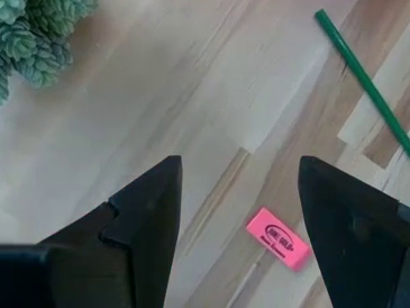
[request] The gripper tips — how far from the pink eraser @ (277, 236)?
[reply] about 0.177 m
